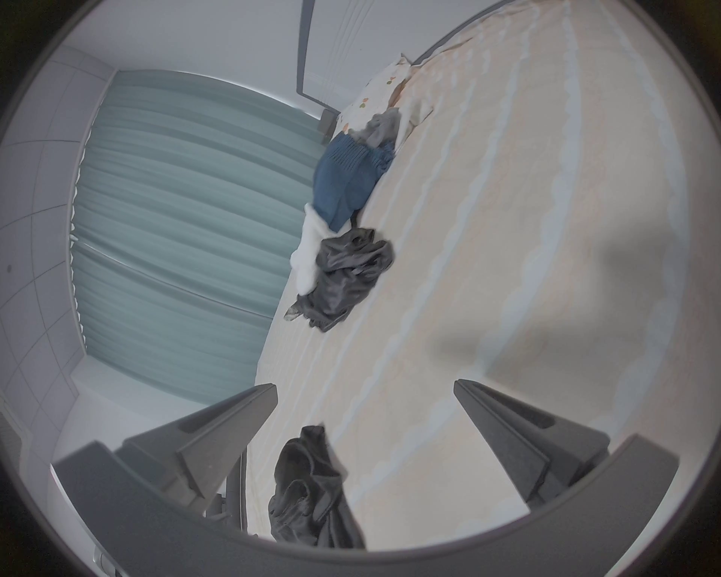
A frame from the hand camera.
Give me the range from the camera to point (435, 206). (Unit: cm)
19.0 centimetres
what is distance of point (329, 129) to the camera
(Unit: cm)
113.5 centimetres
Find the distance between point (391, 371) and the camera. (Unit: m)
0.171 metres
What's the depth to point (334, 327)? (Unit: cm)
32.1 centimetres
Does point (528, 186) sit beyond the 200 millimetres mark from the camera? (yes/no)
no
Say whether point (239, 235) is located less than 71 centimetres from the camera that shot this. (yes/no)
no
